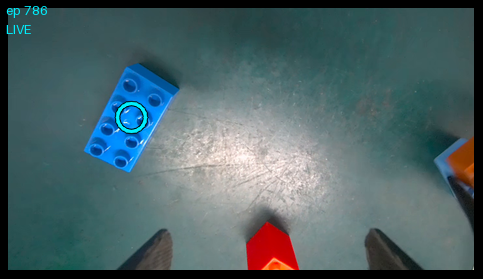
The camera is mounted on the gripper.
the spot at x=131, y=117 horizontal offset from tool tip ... 8.9 cm left
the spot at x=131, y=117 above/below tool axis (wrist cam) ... 2.7 cm up
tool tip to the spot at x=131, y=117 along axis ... 6.7 cm
